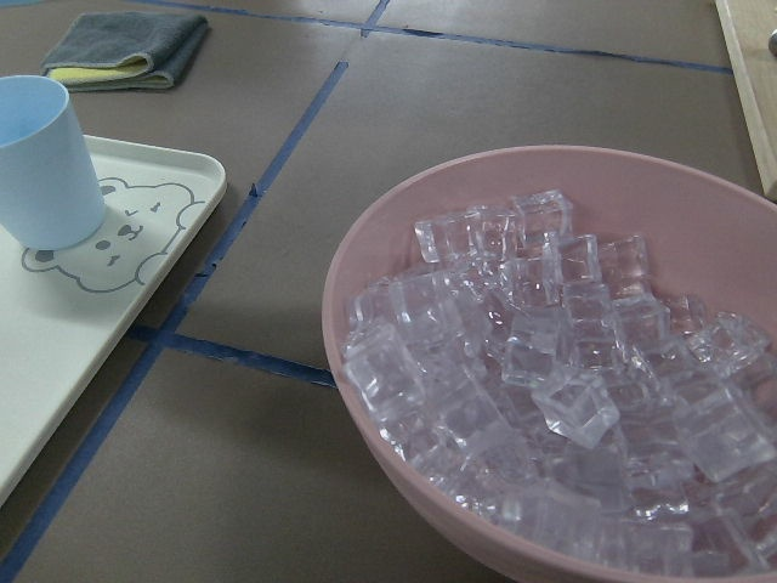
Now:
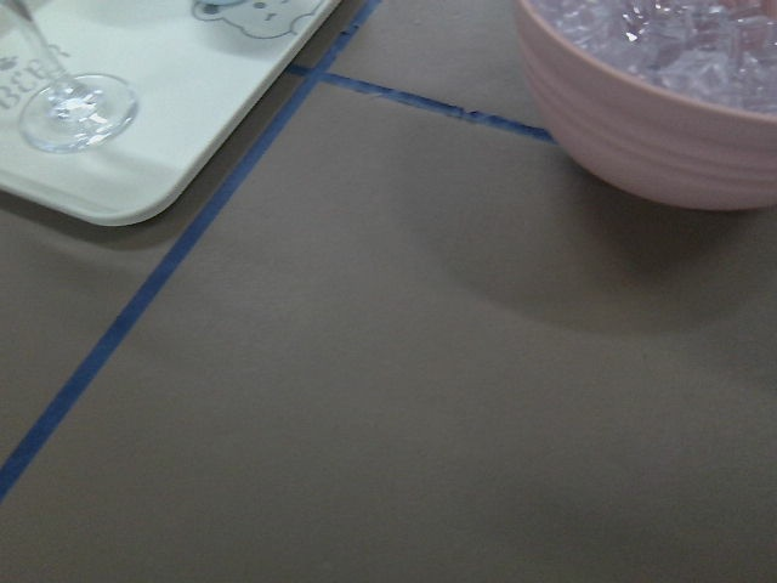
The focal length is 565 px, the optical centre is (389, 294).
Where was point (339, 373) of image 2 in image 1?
out of view
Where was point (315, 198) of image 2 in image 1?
[145, 535]
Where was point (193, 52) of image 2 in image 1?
[16, 319]
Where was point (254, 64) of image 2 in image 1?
[86, 333]
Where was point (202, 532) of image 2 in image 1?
out of view
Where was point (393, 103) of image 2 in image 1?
[251, 373]
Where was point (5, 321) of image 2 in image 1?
out of view
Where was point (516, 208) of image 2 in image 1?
[397, 523]
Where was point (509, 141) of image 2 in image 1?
hidden
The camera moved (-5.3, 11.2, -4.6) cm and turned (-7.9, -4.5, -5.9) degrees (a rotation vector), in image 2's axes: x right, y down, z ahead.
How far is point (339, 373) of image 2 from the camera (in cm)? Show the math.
Same point in image 1: out of view, so can't triangulate
Depth by eye ~ 25.3 cm
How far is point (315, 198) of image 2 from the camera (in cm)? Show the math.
Same point in image 1: (145, 535)
Lens distortion: small
Without the rotation = (145, 535) rotated by (7.9, 4.5, 5.9) degrees = (188, 420)
Disparity in y = 420 - 198 = 222 px
Pixels from centre = 420 - 294 = 126 px
Depth = (focal length * move down - pixels from centre * move ahead) / disparity = (565 * 11.2 - 126 * (-4.6)) / 222 = (6328 - (-579.6)) / 222 = 6907.6 / 222 = 31.1 cm
